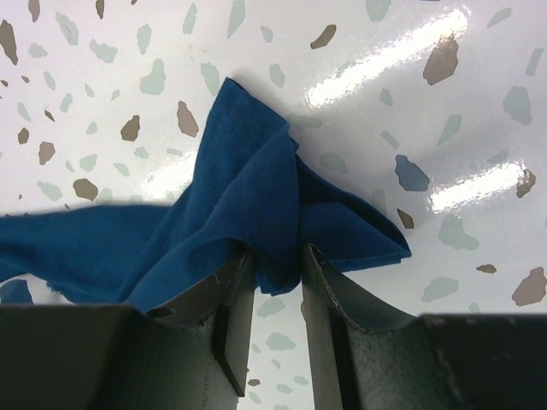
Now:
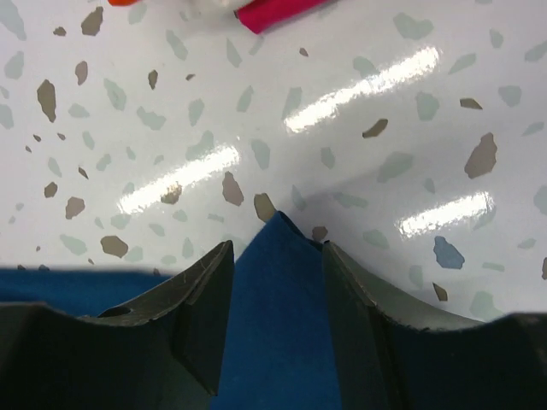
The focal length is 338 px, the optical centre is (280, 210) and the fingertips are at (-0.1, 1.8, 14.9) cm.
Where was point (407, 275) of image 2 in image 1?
[369, 200]
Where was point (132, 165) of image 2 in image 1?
[91, 103]
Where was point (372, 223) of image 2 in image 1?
[328, 145]
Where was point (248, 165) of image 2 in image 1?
[199, 92]
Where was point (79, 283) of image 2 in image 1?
[52, 220]
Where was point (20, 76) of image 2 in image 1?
out of view
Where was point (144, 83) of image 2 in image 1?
[92, 12]
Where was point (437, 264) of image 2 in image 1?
[400, 187]
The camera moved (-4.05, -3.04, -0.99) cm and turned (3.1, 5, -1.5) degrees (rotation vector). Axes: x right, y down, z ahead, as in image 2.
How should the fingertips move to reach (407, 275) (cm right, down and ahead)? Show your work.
Match in image 1: (369, 200)
Lens distortion: small
Corrected for the turn = (369, 200) rotated by (-3.1, -5, 1.5) degrees = (338, 220)
Parallax in x = 338 - 407 = -69 px
Pixels from centre = 338 - 280 = 58 px
Depth = (focal length * move right - pixels from centre * move ahead) / parallax = (338 * (-4.05) - 58 * (-0.99)) / (-69) = (-1368.9 - (-57.42)) / (-69) = -1311.48 / (-69) = 19.0 cm
Right of the camera = (x - centre x) * depth / focal length = (407 - 280) * 19.0 / 338 = 7.1 cm
Down from the camera = (y - centre y) * depth / focal length = (275 - 210) * 19.0 / 338 = 3.7 cm
Offset = (right, down, depth) - fingertips = (7.1, 3.7, 19.0) - (-0.1, 1.8, 14.9) = (7.2, 1.9, 4.1) cm
Between the fingers? no
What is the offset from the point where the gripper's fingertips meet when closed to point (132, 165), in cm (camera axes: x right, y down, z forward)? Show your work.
Match in image 1: (91, 103)
Lens distortion: small
Corrected for the turn = (91, 103) rotated by (-3.1, -5, 1.5) degrees = (57, 112)
Parallax in x = 57 - 132 = -75 px
Pixels from centre = 57 - 280 = -223 px
Depth = (focal length * move right - pixels from centre * move ahead) / parallax = (338 * (-4.05) - (-223) * (-0.99)) / (-75) = (-1368.9 - 220.77) / (-75) = -1589.67 / (-75) = 21.2 cm
Right of the camera = (x - centre x) * depth / focal length = (132 - 280) * 21.2 / 338 = -9.3 cm
Down from the camera = (y - centre y) * depth / focal length = (165 - 210) * 21.2 / 338 = -2.8 cm
Offset = (right, down, depth) - fingertips = (-9.3, -2.8, 21.2) - (-0.1, 1.8, 14.9) = (-9.2, -4.6, 6.3) cm
Between the fingers? no
